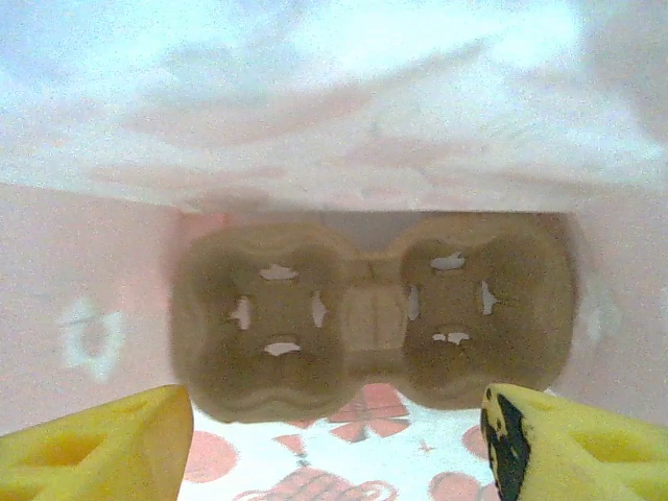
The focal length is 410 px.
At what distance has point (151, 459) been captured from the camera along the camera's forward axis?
0.075m

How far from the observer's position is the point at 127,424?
0.072 meters

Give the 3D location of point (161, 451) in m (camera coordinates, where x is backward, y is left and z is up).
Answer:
(-0.079, 0.033, -0.039)

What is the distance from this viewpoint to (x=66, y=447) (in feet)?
0.233

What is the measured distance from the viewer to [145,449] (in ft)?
0.238

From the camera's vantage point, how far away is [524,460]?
0.074 metres

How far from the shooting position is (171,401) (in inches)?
3.28

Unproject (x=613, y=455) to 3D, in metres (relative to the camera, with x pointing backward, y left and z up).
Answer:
(-0.070, -0.049, -0.035)

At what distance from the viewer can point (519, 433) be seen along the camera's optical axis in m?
0.076

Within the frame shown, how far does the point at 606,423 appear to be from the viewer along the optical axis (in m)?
0.070

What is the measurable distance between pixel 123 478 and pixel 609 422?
0.270ft

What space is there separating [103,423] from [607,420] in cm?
8.9

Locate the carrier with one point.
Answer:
[365, 313]
